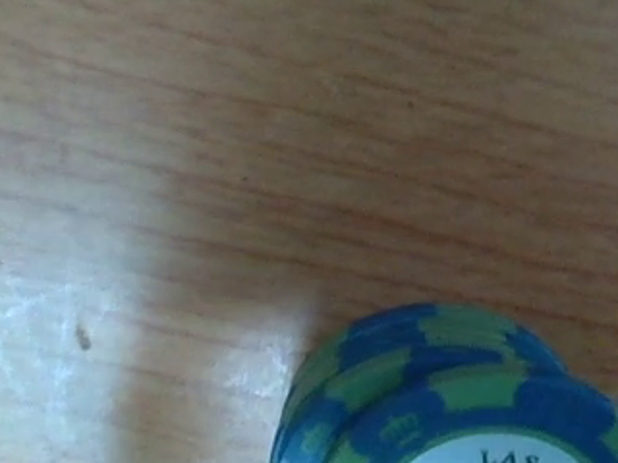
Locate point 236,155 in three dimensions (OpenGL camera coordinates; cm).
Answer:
(-0.8, 0.9, -8.8)

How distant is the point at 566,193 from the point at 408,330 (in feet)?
0.079

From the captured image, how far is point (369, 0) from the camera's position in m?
0.081

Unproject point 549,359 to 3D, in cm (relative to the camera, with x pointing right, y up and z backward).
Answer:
(2.8, -1.5, -8.6)

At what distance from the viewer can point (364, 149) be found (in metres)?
0.086

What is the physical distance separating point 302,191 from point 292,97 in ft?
0.035

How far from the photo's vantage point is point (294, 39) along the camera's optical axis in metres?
0.083

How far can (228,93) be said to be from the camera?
3.39 inches

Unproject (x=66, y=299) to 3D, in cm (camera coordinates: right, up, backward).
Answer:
(-3.0, -0.9, -9.8)

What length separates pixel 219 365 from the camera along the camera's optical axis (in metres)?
0.098

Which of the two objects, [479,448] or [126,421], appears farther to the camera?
[126,421]

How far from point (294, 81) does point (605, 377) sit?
5.3cm

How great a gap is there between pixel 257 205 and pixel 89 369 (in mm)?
33

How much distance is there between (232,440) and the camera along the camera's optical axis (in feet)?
0.334

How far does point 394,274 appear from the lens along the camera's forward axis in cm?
9.1

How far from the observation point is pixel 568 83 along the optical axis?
0.264 ft

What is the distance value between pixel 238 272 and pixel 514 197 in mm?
34

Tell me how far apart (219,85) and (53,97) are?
1.9 centimetres

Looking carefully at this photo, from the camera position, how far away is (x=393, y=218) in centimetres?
8.8
